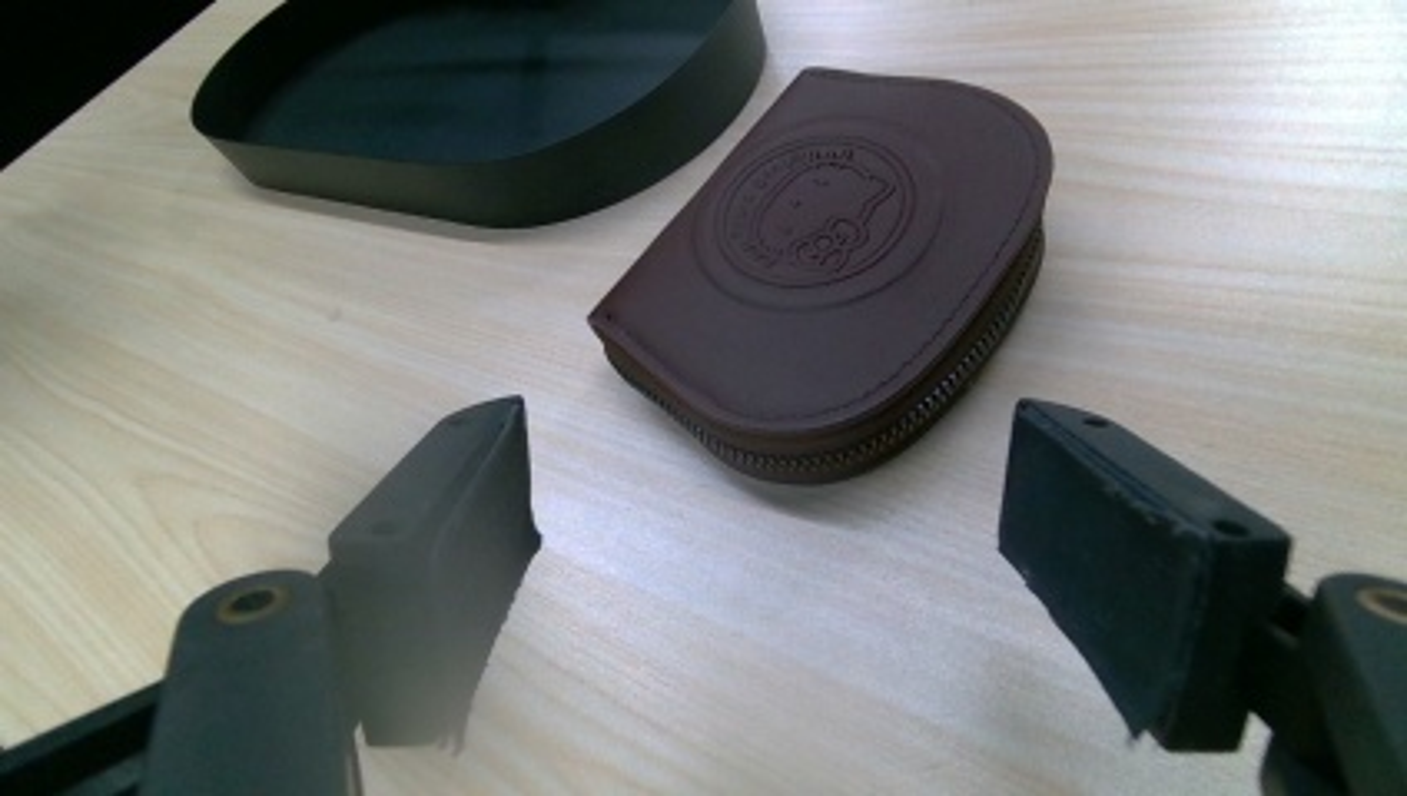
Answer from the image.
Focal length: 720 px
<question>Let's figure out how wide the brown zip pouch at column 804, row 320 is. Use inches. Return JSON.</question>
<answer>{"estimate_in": 4.3}</answer>
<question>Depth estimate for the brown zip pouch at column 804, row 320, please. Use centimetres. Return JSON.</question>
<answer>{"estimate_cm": 15.8}</answer>
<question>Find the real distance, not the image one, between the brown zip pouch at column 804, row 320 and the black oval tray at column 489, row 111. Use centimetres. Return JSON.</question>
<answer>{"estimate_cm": 21.6}</answer>
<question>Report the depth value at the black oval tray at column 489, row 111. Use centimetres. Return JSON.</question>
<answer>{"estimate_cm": 30.8}</answer>
